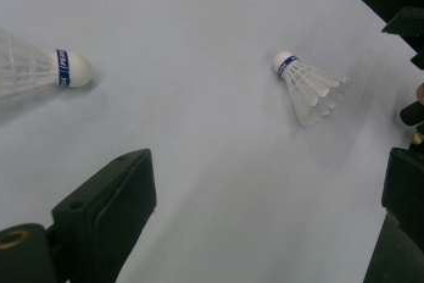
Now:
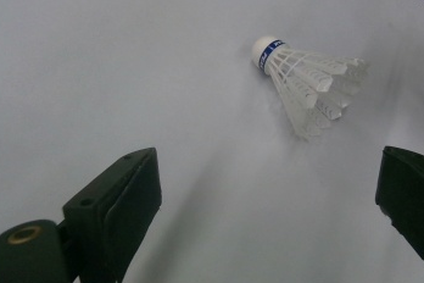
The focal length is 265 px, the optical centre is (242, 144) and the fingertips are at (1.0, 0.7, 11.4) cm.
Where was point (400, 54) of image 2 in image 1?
[374, 75]
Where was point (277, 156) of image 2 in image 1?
[284, 136]
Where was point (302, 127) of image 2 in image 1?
[304, 118]
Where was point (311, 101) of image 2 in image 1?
[314, 102]
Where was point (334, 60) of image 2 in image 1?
[331, 76]
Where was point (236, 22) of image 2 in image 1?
[263, 35]
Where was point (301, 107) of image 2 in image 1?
[307, 105]
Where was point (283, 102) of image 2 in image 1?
[292, 99]
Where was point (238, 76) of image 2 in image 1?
[261, 76]
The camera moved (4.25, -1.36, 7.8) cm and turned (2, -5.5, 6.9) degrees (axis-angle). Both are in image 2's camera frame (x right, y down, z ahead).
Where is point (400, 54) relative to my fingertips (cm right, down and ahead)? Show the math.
In image 1: (374, 75)
Lens distortion: small
Without the rotation = (374, 75) rotated by (-2, 5.5, -6.9) degrees = (397, 64)
Shift in y = 64 - 54 = 10 px
Pixels from centre = 64 - 144 = -80 px
Depth = (focal length * move down - pixels from centre * move ahead) / shift = (265 * (-1.36) - (-80) * 7.8) / 10 = (-360.4 - (-624)) / 10 = 263.6 / 10 = 26.4 cm
Right of the camera = (x - centre x) * depth / focal length = (400 - 242) * 26.4 / 265 = 15.7 cm
Down from the camera = (y - centre y) * depth / focal length = (54 - 144) * 26.4 / 265 = -9.0 cm
From the fingertips = (right, down, depth) - fingertips = (15.7, -9.0, 26.4) - (1.0, 0.7, 11.4) = (14.7, -9.7, 15.0) cm
Between the fingers? no
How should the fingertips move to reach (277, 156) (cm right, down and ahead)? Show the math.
In image 1: (284, 136)
Lens distortion: small
Without the rotation = (284, 136) rotated by (-2, 5.5, -6.9) degrees = (310, 139)
Shift in x = 310 - 277 = 33 px
Pixels from centre = 310 - 242 = 68 px
Depth = (focal length * move right - pixels from centre * move ahead) / shift = (265 * 4.25 - 68 * 7.8) / 33 = (1126.25 - 530.4) / 33 = 595.85 / 33 = 18.1 cm
Right of the camera = (x - centre x) * depth / focal length = (277 - 242) * 18.1 / 265 = 2.4 cm
Down from the camera = (y - centre y) * depth / focal length = (156 - 144) * 18.1 / 265 = 0.8 cm
From the fingertips = (right, down, depth) - fingertips = (2.4, 0.8, 18.1) - (1.0, 0.7, 11.4) = (1.4, 0.1, 6.7) cm
Between the fingers? no
